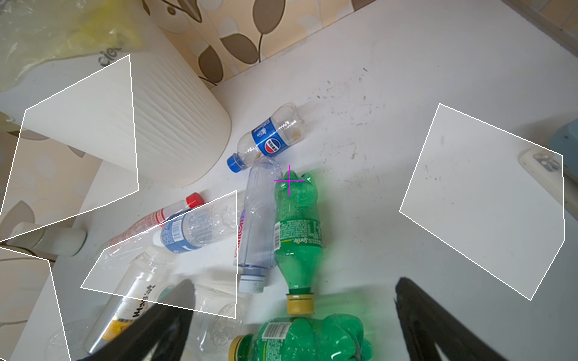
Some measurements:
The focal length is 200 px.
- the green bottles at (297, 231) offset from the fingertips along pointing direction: 4.8 in
